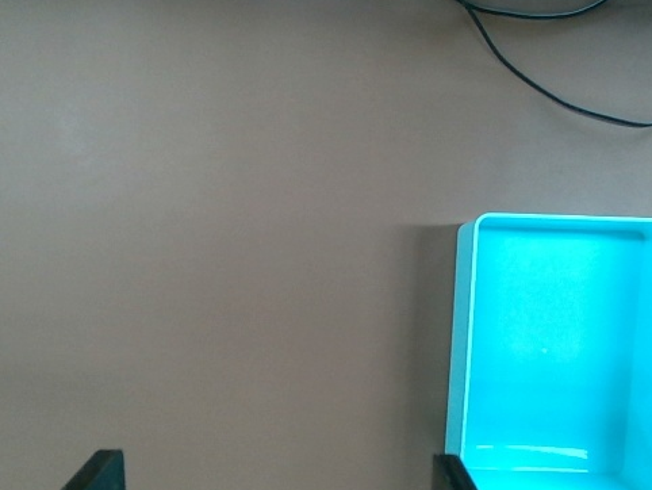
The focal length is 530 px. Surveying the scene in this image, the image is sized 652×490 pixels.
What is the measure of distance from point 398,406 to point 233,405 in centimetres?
19.8

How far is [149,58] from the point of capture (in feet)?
1.98

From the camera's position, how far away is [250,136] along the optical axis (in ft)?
2.00

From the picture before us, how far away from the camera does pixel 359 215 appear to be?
0.61 metres

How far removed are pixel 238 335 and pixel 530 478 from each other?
15.21 inches

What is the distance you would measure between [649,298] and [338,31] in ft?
1.56

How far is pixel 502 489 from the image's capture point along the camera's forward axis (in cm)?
57.4

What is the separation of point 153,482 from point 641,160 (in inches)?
27.40

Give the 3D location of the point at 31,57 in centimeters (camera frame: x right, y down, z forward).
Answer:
(-33.8, -21.5, 60.3)

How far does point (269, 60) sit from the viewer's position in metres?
0.61

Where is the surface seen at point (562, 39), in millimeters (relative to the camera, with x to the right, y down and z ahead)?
(268, -232, 608)

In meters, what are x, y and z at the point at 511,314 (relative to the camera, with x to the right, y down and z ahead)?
(0.220, 0.083, 0.617)

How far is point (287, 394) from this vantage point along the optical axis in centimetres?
61.9

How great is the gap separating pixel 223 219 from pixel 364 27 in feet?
0.89

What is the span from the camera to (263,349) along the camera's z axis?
0.62 meters

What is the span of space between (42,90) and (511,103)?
0.54 metres

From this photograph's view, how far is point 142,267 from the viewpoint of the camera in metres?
0.61

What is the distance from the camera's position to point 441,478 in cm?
13.2
